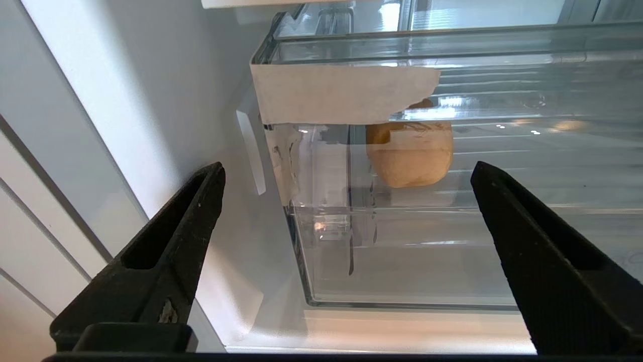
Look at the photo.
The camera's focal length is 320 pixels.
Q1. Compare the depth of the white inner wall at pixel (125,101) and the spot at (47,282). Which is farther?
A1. the spot at (47,282)

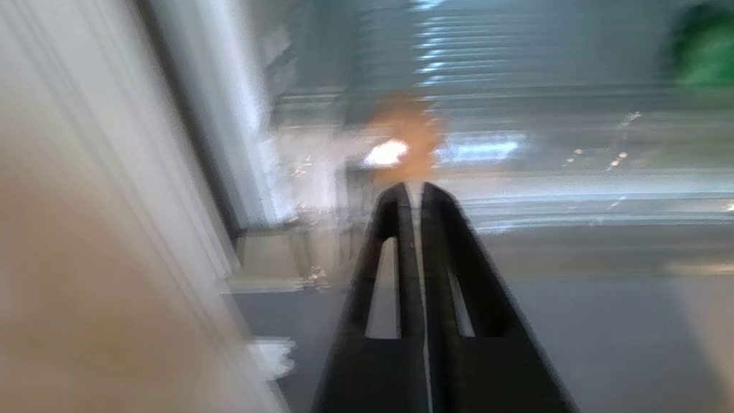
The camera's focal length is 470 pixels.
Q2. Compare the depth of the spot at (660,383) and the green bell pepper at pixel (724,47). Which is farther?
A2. the spot at (660,383)

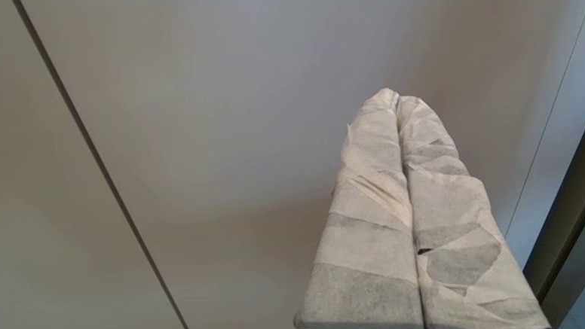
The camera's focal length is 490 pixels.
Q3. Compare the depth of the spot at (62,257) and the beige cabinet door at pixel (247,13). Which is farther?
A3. the spot at (62,257)

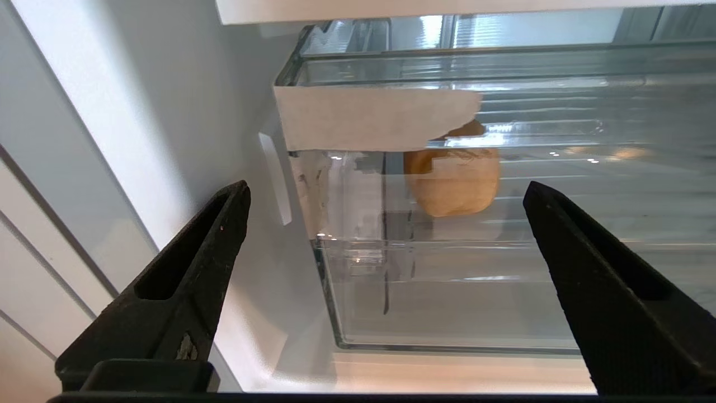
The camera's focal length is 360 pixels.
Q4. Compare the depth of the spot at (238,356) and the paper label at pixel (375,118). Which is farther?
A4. the spot at (238,356)

